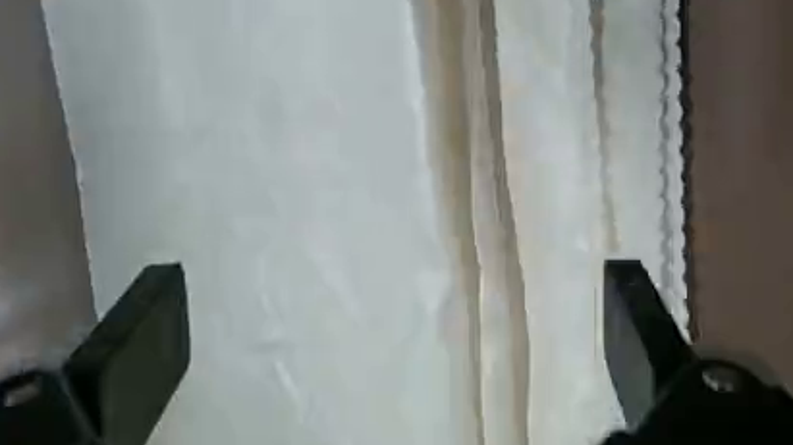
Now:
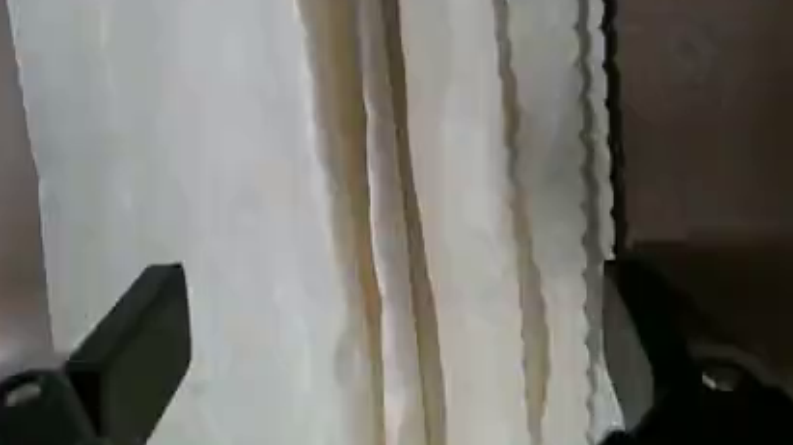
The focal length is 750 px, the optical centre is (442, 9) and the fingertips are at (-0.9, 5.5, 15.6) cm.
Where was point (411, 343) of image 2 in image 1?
[509, 306]
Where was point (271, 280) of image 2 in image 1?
[365, 253]
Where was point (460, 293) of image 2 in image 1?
[553, 269]
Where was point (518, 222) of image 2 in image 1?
[605, 212]
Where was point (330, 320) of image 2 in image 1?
[436, 281]
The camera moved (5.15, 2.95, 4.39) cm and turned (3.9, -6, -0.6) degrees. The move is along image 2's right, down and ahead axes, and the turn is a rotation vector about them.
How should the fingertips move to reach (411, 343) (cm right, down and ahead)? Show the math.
Match in image 1: (509, 306)
Lens distortion: small
With the camera's turn undone = (509, 306) rotated by (-3.9, 6, 0.6) degrees = (589, 373)
Shift in x = 589 - 411 = 178 px
Pixels from centre = 589 - 442 = 147 px
Depth = (focal length * move right - pixels from centre * move ahead) / shift = (750 * 5.15 - 147 * 4.39) / 178 = (3862.5 - 645.33) / 178 = 3217.17 / 178 = 18.1 cm
Right of the camera = (x - centre x) * depth / focal length = (411 - 442) * 18.1 / 750 = -0.7 cm
Down from the camera = (y - centre y) * depth / focal length = (343 - 9) * 18.1 / 750 = 8.1 cm
Offset = (right, down, depth) - fingertips = (-0.7, 8.1, 18.1) - (-0.9, 5.5, 15.6) = (0.2, 2.6, 2.5) cm
If I closed now, would that point be between the fingertips? no
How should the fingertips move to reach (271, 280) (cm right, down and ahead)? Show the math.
Match in image 1: (365, 253)
Lens distortion: small
With the camera's turn undone = (365, 253) rotated by (-3.9, 6, 0.6) degrees = (440, 309)
Shift in x = 440 - 271 = 169 px
Pixels from centre = 440 - 442 = -2 px
Depth = (focal length * move right - pixels from centre * move ahead) / shift = (750 * 5.15 - (-2) * 4.39) / 169 = (3862.5 - (-8.78)) / 169 = 3871.28 / 169 = 22.9 cm
Right of the camera = (x - centre x) * depth / focal length = (271 - 442) * 22.9 / 750 = -5.2 cm
Down from the camera = (y - centre y) * depth / focal length = (280 - 9) * 22.9 / 750 = 8.3 cm
Offset = (right, down, depth) - fingertips = (-5.2, 8.3, 22.9) - (-0.9, 5.5, 15.6) = (-4.3, 2.8, 7.3) cm
If I closed now, would that point be between the fingertips? no
